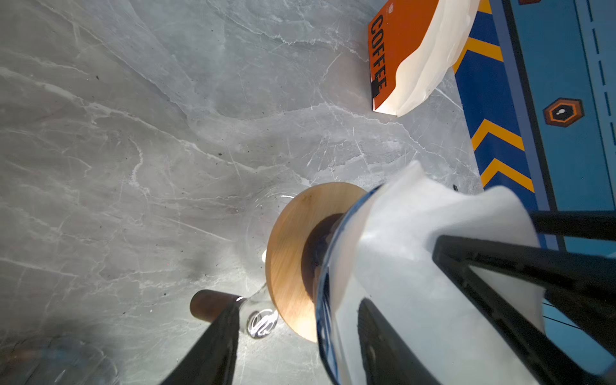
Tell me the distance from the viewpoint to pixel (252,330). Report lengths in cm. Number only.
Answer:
14
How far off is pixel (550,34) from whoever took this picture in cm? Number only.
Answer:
35
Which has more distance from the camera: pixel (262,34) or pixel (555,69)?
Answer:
pixel (555,69)
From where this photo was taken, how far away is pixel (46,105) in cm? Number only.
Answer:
18
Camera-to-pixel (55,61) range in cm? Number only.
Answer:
18
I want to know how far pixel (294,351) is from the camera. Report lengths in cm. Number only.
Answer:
26
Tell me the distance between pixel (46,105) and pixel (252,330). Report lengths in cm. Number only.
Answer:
24
